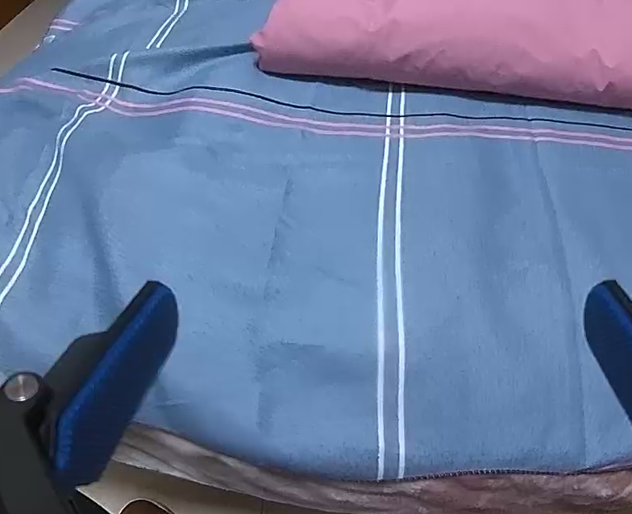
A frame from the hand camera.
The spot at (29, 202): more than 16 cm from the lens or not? Yes.
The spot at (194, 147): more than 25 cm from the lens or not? Yes.
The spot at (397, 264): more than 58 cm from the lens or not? No.
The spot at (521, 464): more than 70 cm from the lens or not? No.
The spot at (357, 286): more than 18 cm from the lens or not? Yes.
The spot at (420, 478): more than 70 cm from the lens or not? No.
